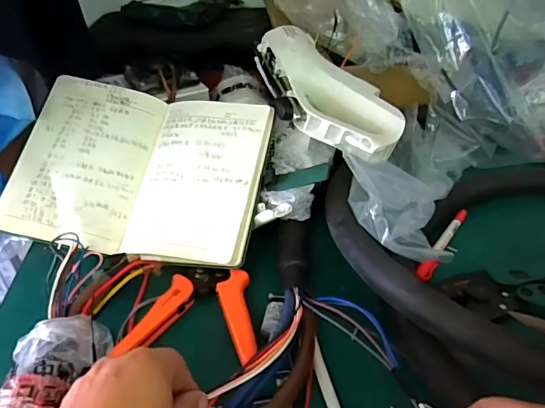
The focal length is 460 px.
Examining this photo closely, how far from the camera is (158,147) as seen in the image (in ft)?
1.82

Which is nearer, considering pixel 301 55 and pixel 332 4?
pixel 301 55

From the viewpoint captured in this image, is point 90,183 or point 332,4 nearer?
point 90,183

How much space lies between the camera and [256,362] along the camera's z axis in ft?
1.16

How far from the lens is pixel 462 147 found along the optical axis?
1.945ft

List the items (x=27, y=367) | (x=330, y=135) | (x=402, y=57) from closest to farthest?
(x=27, y=367)
(x=330, y=135)
(x=402, y=57)

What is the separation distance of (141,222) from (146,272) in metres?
0.06

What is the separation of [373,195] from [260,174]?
0.492ft

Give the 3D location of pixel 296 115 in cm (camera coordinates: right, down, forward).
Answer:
(2.8, -10.4, 53.9)

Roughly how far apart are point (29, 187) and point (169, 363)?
32.4 cm

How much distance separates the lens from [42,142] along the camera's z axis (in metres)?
0.53

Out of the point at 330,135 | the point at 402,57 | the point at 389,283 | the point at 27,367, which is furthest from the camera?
the point at 402,57

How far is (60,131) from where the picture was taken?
542 millimetres

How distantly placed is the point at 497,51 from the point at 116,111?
488mm

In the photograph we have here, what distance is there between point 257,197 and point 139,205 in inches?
5.39

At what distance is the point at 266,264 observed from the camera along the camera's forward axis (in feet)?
1.64

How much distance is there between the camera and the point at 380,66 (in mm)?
661

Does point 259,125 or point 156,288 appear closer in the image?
point 156,288

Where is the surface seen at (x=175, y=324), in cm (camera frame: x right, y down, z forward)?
(-9.4, 11.7, 44.5)

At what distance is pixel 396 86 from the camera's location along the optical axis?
0.66 meters

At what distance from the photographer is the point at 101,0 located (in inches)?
31.52

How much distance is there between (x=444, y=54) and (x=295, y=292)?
1.140 feet

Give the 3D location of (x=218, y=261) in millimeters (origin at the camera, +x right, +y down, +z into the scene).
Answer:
(-55, 59, 467)
